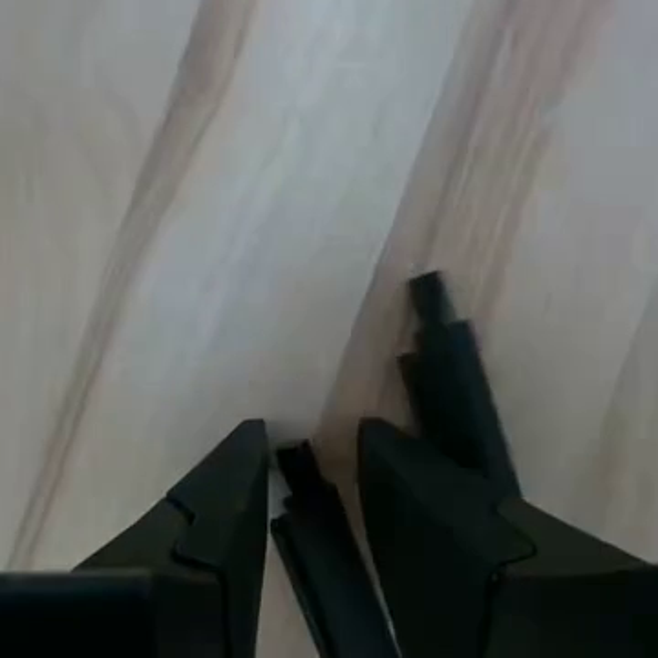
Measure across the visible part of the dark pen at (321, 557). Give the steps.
Real size ≈ 1.2 cm
Opposite edges: (287, 571), (355, 544)
Apparent size = √((355 − 287)² + (571 − 544)²) = 73 px
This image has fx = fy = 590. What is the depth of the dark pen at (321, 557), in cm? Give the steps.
Distance from the camera = focal length × real size / apparent size = 590 × 1.2 / 73 = 9.7 cm
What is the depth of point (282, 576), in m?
0.098
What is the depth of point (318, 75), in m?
0.095
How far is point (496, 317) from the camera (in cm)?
9.3
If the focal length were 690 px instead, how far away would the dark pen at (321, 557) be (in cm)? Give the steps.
Distance from the camera = focal length × real size / apparent size = 690 × 1.2 / 73 = 11.3 cm
